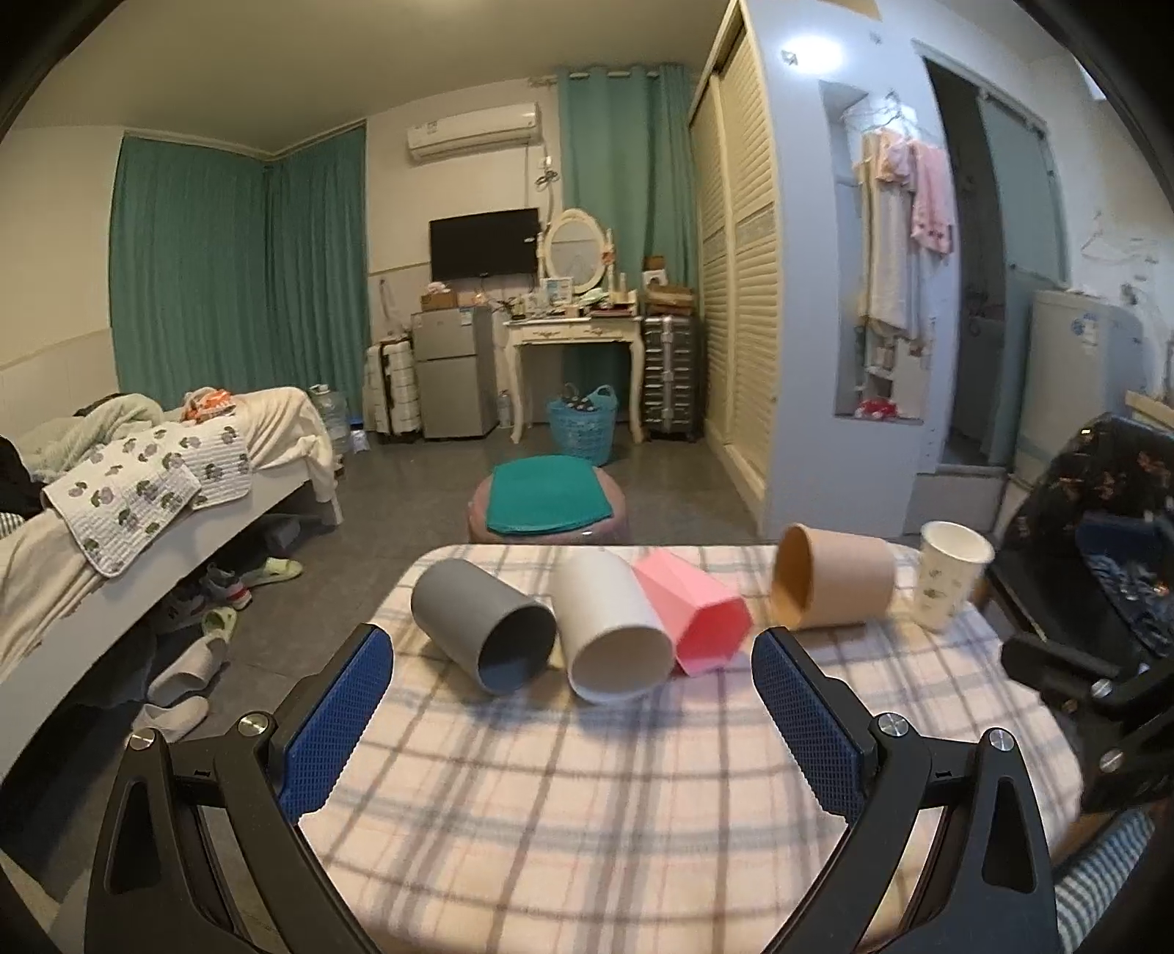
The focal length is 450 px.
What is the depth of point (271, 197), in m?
2.410
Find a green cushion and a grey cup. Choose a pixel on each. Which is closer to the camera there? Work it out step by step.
Green cushion: pixel (547, 500), depth ≈ 70.9 cm
Grey cup: pixel (481, 623), depth ≈ 27.6 cm
Depths: 27.6 < 70.9
Answer: grey cup
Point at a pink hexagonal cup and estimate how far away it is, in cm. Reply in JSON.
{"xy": [694, 613], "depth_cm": 28.2}
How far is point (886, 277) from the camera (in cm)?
99.0
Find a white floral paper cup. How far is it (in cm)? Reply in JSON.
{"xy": [946, 573], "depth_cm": 27.4}
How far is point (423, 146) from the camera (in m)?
2.157
